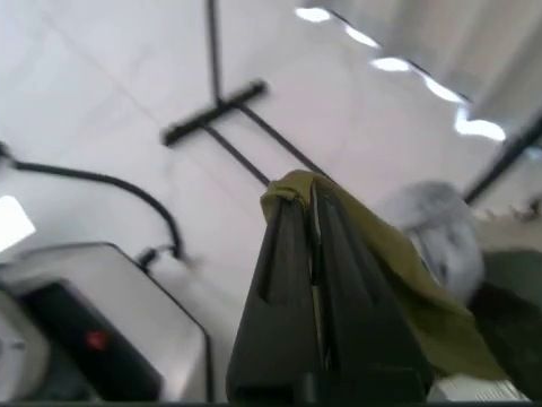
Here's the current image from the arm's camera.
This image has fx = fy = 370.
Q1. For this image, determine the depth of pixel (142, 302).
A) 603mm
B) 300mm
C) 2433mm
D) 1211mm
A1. A

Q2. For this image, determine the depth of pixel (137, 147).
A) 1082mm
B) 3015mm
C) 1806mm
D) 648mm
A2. A

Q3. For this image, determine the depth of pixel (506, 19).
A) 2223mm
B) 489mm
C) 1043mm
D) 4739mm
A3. C

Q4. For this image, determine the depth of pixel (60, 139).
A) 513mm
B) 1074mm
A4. B

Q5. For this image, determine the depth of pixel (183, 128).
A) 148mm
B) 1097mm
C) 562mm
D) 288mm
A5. B

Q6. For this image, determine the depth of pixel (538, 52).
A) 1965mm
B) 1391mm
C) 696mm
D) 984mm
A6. D

